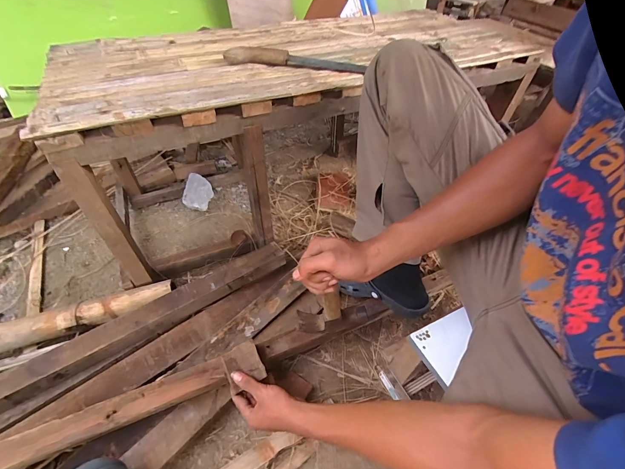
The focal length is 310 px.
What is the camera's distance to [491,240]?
1.437ft

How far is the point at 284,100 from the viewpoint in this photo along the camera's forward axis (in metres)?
0.572

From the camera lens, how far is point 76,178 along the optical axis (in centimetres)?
50.1

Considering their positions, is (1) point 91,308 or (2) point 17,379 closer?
(2) point 17,379

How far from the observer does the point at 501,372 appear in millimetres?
358

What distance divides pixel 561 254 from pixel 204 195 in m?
0.866

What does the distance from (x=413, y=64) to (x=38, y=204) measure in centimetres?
108.2

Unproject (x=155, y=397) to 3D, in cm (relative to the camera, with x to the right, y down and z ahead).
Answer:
(-26.3, 27.1, 50.1)

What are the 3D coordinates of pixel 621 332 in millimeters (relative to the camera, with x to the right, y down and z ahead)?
(203, 65, 209)

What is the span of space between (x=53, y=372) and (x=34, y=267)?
40.2 cm

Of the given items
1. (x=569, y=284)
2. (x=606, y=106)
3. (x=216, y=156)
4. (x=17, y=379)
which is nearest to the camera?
(x=606, y=106)

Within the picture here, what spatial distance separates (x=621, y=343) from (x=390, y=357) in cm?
43.1

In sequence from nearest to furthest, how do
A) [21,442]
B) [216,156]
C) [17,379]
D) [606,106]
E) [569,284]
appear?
[606,106] < [569,284] < [21,442] < [17,379] < [216,156]

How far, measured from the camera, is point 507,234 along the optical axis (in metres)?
0.424

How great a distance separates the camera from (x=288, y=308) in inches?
27.54

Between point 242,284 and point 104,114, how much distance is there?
41.2 centimetres

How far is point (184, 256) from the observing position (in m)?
0.788

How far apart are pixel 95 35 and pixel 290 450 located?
179.6cm

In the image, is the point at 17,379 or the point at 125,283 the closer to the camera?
the point at 17,379

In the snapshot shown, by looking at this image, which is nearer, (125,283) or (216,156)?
(125,283)

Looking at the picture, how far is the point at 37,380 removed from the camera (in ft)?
1.768

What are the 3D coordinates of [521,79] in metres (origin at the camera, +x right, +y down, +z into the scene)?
(0.552, -0.411, 0.840)

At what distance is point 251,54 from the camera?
643 millimetres
